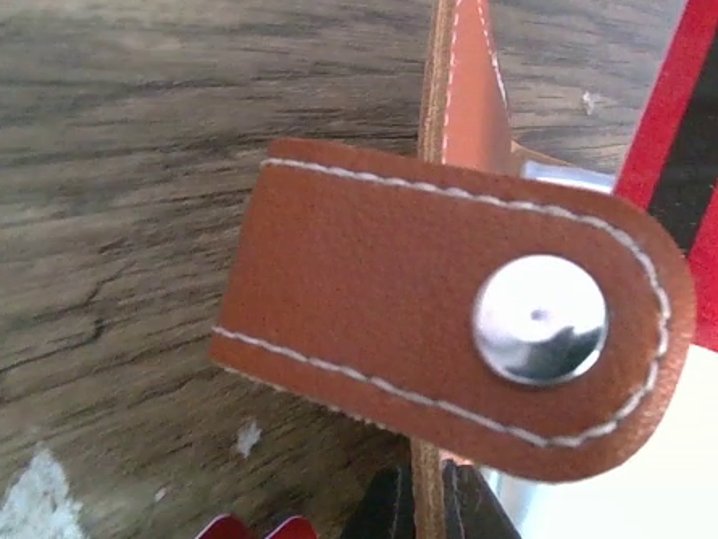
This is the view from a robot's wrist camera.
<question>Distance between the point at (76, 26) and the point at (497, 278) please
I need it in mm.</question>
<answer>73 mm</answer>
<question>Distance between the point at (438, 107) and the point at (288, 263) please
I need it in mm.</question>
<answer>32 mm</answer>
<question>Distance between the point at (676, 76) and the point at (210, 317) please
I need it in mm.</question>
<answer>82 mm</answer>
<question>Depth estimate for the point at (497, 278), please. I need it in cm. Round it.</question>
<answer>5 cm</answer>
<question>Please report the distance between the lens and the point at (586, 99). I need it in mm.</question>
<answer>171 mm</answer>
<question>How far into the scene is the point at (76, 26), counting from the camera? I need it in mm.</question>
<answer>89 mm</answer>
